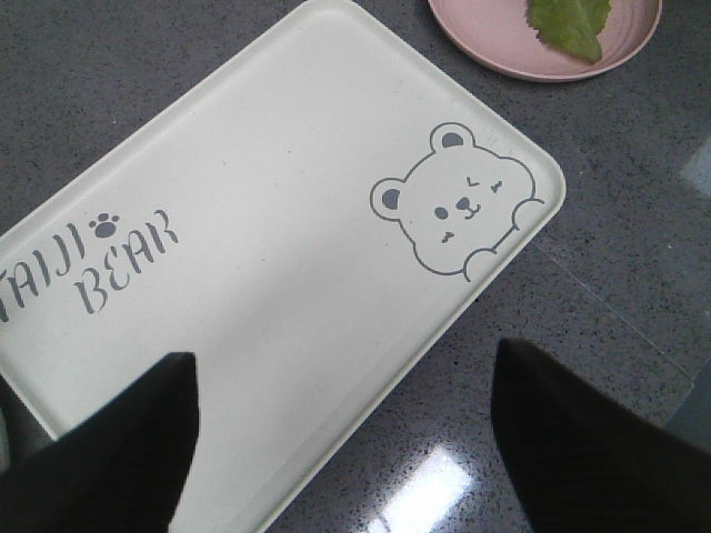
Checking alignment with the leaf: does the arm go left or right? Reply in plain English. Should be right.
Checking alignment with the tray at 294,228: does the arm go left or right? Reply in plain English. Should be left.
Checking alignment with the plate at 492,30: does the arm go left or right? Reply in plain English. Should be right.
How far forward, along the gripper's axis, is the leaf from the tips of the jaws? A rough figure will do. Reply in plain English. 39 centimeters in the pointing direction.
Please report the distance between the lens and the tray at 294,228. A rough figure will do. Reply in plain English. Around 40 centimeters.
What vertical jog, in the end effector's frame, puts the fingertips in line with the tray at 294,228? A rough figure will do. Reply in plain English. In the gripper frame, the vertical correction needed to align with the tray at 294,228 is 7 centimeters down.
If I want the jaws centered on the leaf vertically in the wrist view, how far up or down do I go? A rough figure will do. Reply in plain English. 7 centimeters up in the wrist view.
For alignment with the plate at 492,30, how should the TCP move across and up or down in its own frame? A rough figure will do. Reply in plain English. Move the gripper 13 centimeters right and 7 centimeters up.
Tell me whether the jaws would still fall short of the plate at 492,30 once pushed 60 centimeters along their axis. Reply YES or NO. NO
